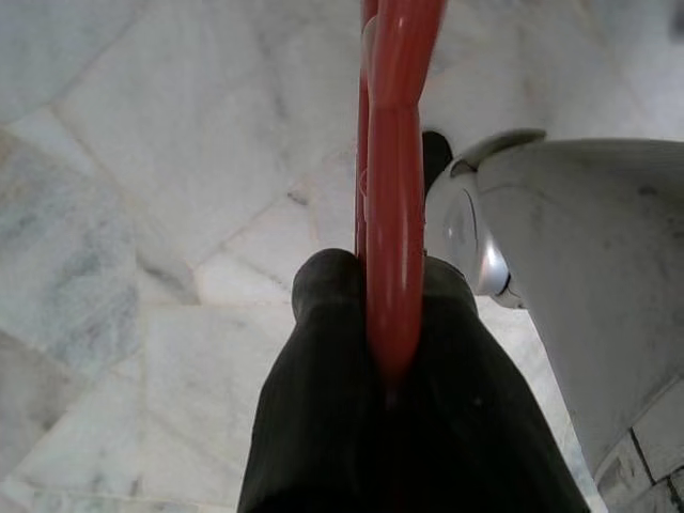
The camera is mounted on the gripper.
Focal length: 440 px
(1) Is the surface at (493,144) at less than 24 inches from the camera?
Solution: Yes.
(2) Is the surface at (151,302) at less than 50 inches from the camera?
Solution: Yes.
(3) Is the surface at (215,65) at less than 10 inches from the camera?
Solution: No.
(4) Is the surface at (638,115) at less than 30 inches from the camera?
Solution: Yes.
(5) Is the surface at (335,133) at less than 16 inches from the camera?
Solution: No.
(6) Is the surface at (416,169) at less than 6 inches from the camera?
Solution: Yes.
